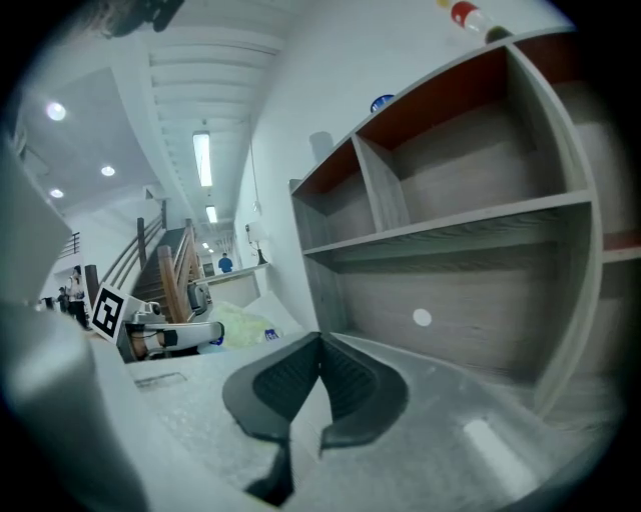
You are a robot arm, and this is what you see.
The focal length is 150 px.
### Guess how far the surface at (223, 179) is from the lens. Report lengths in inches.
Approx. 95.1 in

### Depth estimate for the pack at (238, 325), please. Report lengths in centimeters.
Approx. 18.0 cm

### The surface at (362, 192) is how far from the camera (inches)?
Approx. 16.5 in

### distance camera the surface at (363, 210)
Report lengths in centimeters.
Approx. 43.1 cm

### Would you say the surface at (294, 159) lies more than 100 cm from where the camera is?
No

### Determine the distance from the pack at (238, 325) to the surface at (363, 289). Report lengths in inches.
Approx. 15.4 in

